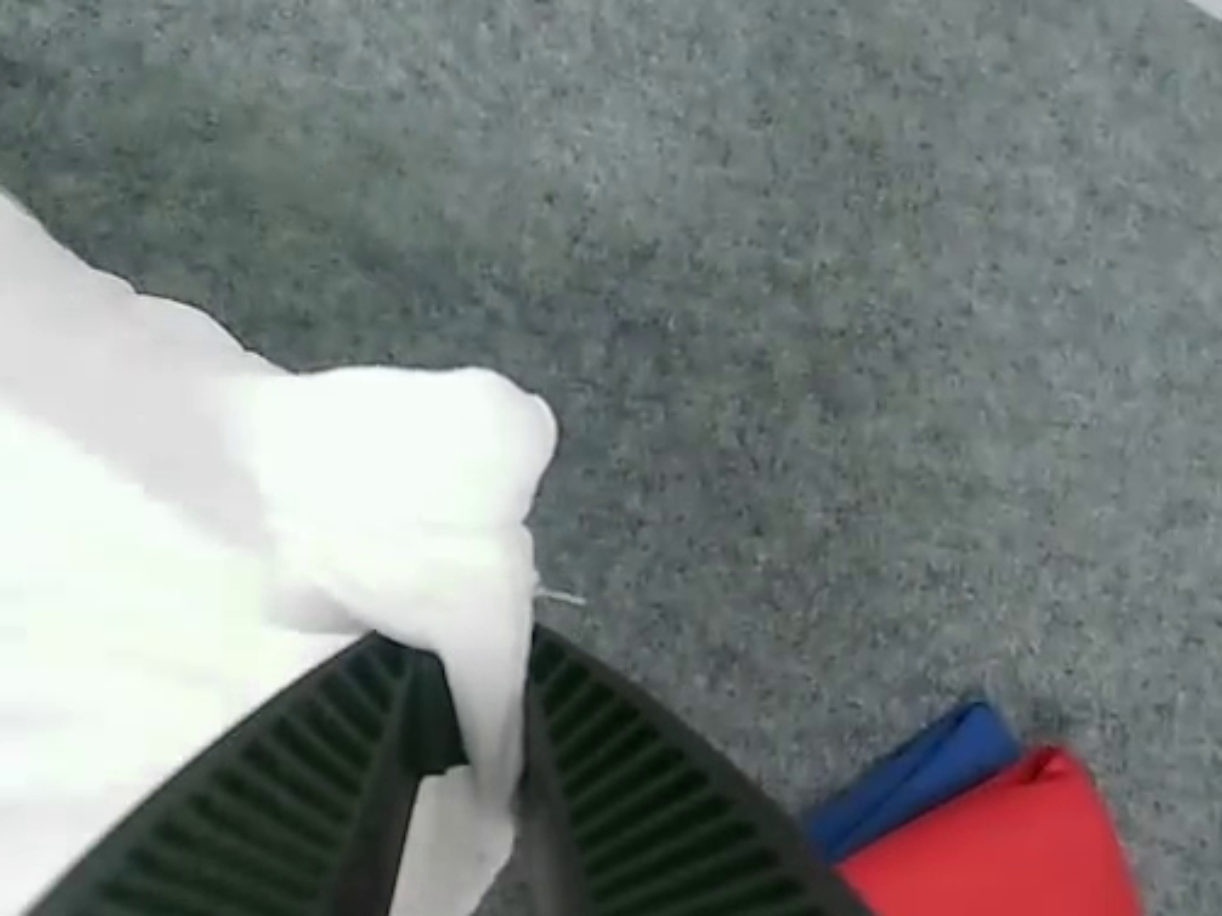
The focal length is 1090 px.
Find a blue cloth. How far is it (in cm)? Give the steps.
Pixel: (965, 744)
Edges: (891, 754), (926, 809)
Size in the image = sqrt((926 - 891)**2 + (809 - 754)**2) = 65 px
True size ~ 1.8 cm
Distance = focal length * true size / size in the image = 1090 * 1.8 / 65 = 30.2 cm
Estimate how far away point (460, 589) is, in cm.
13.7
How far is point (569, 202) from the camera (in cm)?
30.3
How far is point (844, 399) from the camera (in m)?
0.326
